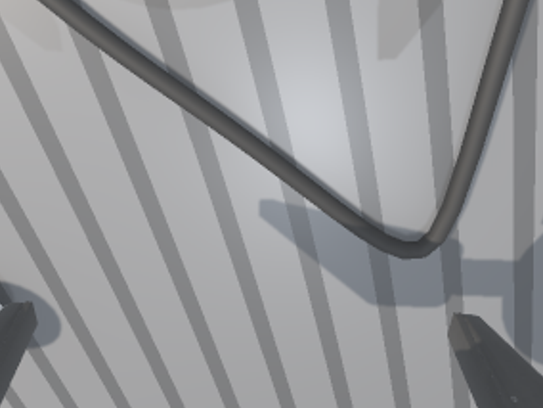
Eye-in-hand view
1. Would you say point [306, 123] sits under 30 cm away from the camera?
Yes
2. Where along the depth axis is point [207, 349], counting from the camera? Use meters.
0.195 m from the camera.
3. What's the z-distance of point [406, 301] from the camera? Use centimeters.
Roughly 18.4 cm.
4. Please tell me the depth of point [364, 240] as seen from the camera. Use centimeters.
The camera is 16.5 cm from point [364, 240].
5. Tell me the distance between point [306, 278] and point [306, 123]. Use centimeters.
I get 5.4 cm.
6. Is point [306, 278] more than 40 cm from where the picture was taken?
No
